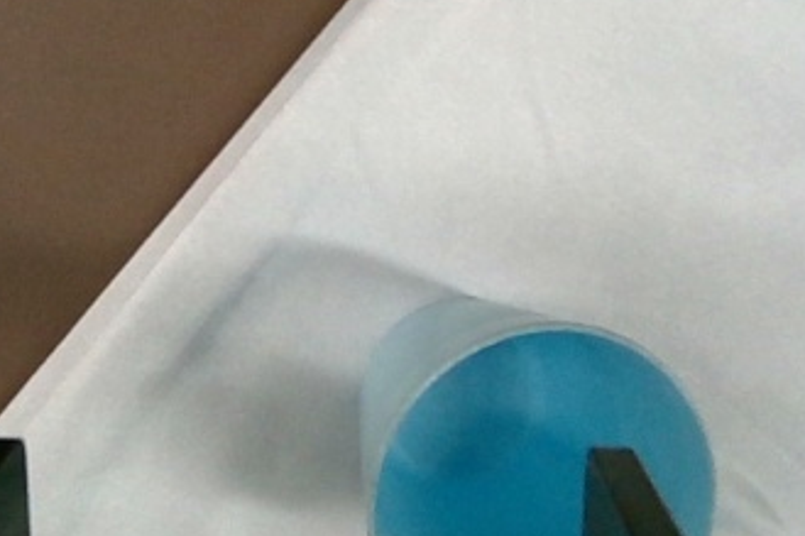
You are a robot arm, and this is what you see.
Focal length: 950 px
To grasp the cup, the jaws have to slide right.
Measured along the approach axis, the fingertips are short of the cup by 0.11 meters.
